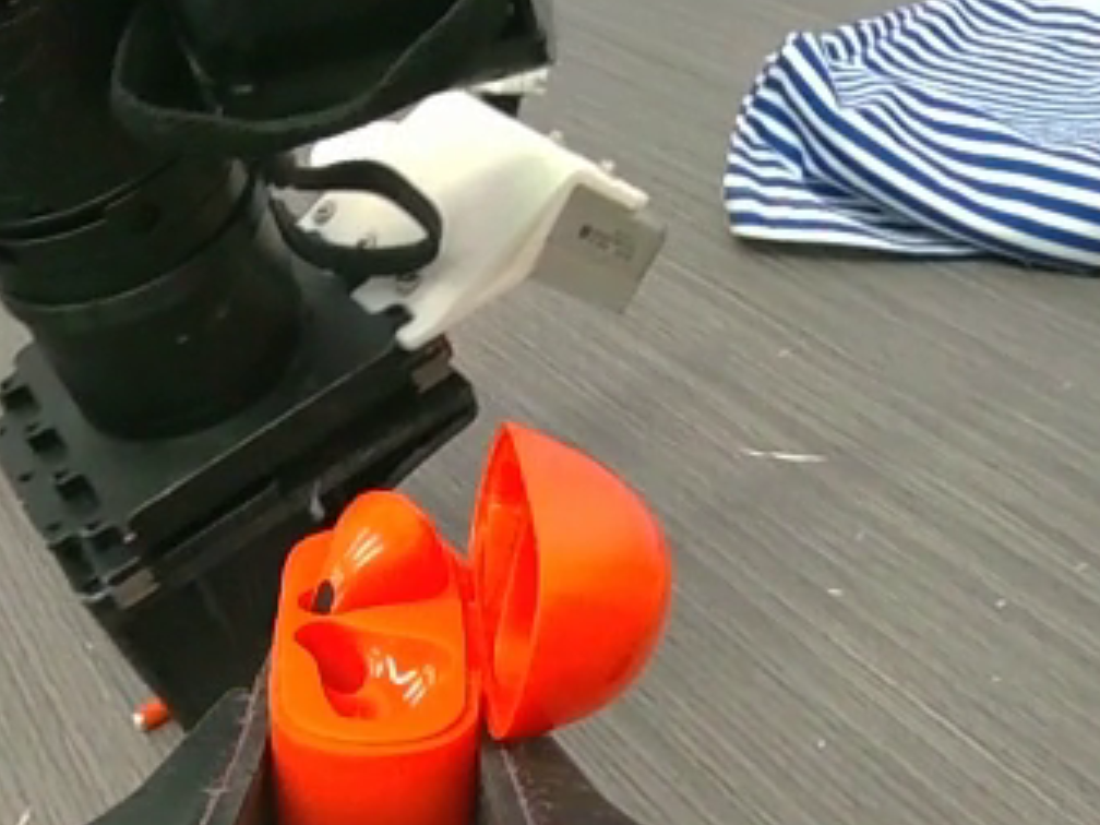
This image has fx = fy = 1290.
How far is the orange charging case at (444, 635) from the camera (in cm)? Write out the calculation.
Real size ≈ 4.7 cm
Endpoints: (280, 814), (602, 465)
Apparent size = √((602 − 280)² + (814 − 465)²) = 475 px
Depth = focal length × real size ÷ apparent size = 1290 × 4.7 ÷ 475 = 12.8 cm
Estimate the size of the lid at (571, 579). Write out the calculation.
Real size ≈ 2.8 cm
Endpoints: (571, 450), (571, 721)
Apparent size = 721 − 450 = 271 px
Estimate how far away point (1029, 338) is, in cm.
42.3
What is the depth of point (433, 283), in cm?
28.1
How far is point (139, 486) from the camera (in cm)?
26.3
